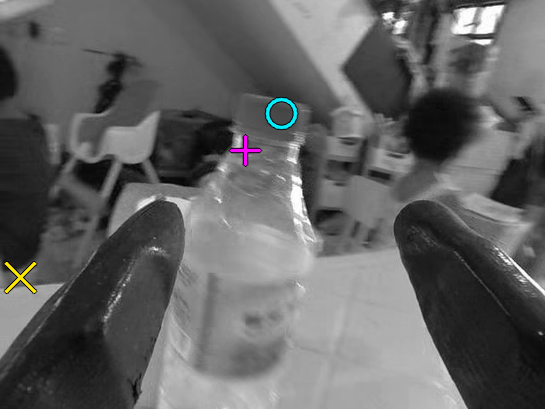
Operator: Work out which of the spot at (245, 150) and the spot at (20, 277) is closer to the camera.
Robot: Going with the spot at (245, 150).
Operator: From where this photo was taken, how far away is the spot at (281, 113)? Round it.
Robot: 15 cm from the camera.
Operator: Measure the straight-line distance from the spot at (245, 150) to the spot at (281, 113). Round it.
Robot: Close to 2 cm.
